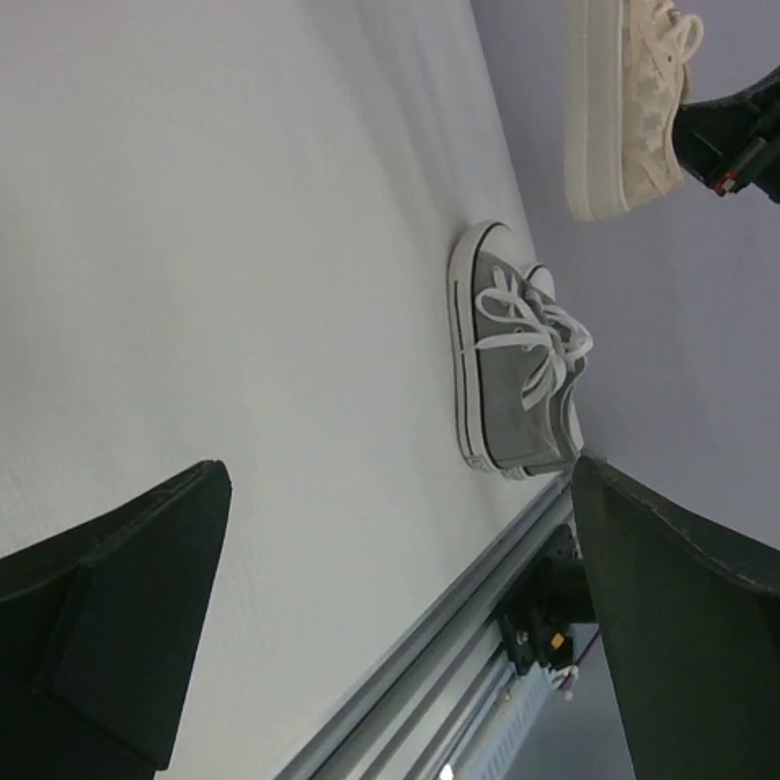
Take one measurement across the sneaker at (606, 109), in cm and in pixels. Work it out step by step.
True size ≈ 8.2 cm
Edges: (567, 109), (678, 110)
Apparent size = sqrt((678 - 567)^2 + (110 - 109)^2) = 111 px
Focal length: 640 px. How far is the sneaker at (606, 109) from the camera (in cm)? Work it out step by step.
Distance = focal length * true size / apparent size = 640 * 8.2 / 111 = 47.3 cm
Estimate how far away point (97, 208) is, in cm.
31.3
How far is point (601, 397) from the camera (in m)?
0.881
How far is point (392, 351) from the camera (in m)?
0.509
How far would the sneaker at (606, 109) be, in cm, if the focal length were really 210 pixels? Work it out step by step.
Distance = focal length * true size / apparent size = 210 * 8.2 / 111 = 15.5 cm
